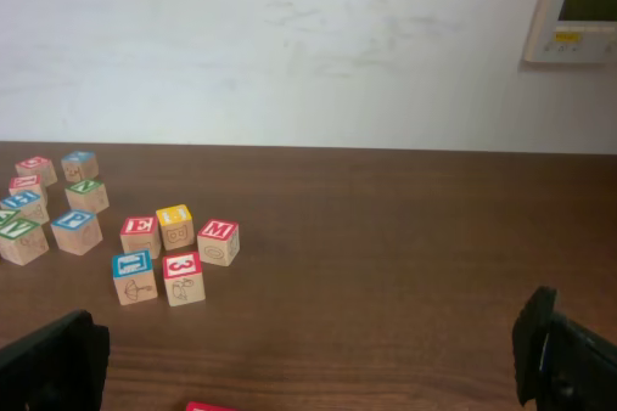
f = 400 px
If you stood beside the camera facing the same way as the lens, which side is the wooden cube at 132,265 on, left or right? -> left
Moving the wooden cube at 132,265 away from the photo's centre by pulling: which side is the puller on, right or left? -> left
